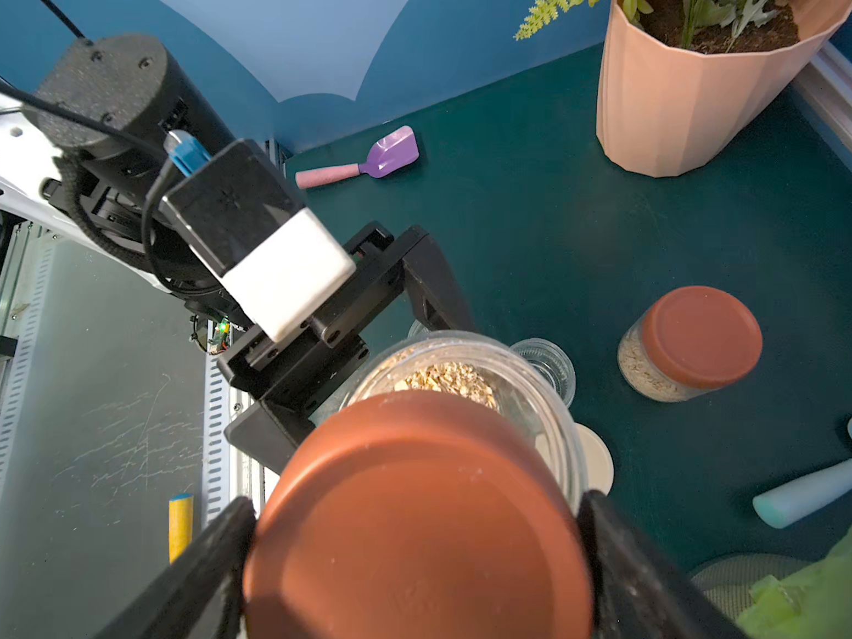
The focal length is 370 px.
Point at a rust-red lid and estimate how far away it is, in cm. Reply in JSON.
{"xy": [417, 552], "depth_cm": 7.8}
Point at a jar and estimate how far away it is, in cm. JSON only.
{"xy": [424, 348], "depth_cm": 13.6}
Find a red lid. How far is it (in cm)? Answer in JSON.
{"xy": [702, 339], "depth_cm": 31.3}
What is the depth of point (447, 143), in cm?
60.0
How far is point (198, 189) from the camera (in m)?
0.092
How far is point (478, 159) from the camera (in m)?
0.573
